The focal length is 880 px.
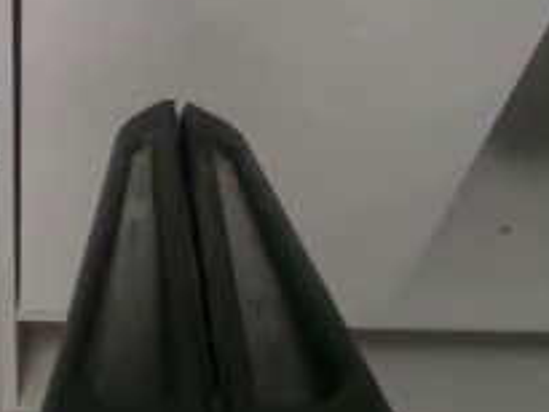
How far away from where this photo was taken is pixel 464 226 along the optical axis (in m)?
0.581

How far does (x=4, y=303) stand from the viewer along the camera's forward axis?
0.470 m

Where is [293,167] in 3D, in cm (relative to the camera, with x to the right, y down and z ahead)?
(0.6, -1.9, 42.1)

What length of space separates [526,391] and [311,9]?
42.2 centimetres

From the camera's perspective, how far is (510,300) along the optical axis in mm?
551

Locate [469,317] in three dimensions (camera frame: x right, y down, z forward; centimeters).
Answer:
(11.0, 6.4, 54.0)

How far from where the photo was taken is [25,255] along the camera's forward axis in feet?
1.464

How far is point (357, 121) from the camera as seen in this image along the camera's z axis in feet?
1.323

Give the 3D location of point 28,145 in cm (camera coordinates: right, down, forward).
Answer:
(-11.5, -2.8, 39.0)

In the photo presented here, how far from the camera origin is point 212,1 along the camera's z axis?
347 mm

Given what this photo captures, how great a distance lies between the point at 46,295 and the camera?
475mm

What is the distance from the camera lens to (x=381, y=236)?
462 millimetres

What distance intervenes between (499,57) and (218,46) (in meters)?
0.116

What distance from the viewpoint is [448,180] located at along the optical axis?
1.417ft
